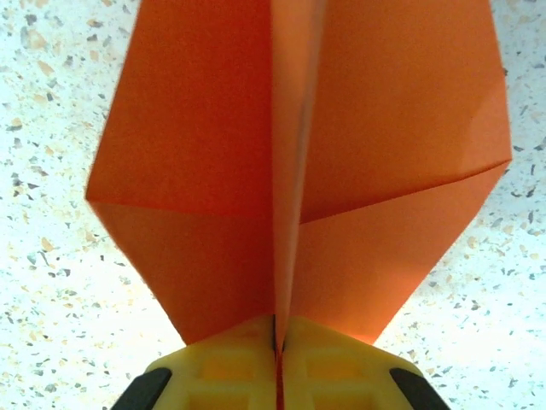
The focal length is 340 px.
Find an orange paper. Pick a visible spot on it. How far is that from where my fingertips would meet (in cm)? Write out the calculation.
Where the fingertips would meet: at (279, 332), depth ≈ 9.3 cm
Orange paper: at (299, 153), depth ≈ 8.7 cm
Forward = object depth - fingertip depth = 8.7 - 9.3 = -0.6 cm
Right of the fingertips ≈ 0.5 cm
Down from the fingertips ≈ -4.9 cm
Distance = sqrt(forward^2 + right^2 + down^2) = sqrt((-0.6)^2 + 0.5^2 + (-4.9)^2) = 5.0 cm
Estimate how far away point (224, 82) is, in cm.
8.1
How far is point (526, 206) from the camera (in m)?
0.095
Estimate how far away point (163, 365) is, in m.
0.064
